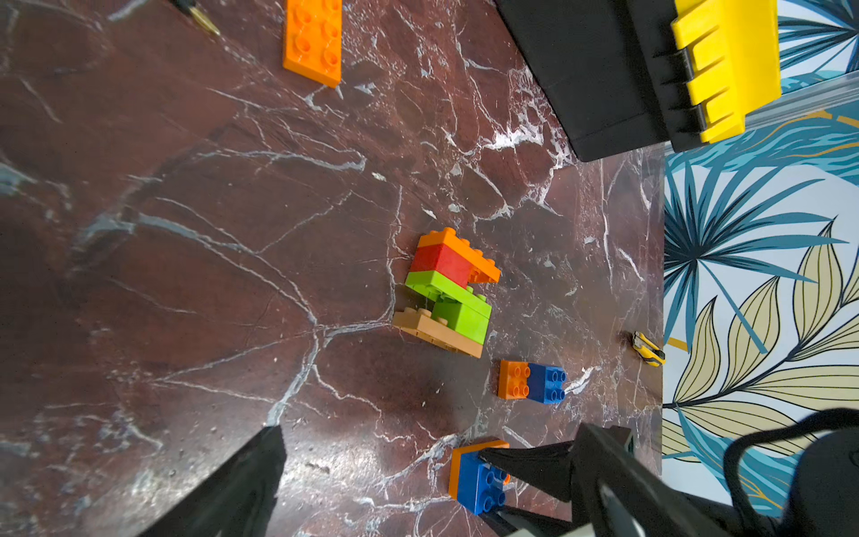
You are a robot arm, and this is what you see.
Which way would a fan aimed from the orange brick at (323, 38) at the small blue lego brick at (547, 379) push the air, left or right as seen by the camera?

right

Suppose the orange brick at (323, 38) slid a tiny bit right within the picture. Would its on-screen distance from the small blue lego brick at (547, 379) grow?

no

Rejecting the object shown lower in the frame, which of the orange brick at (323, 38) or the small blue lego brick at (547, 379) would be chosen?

the orange brick

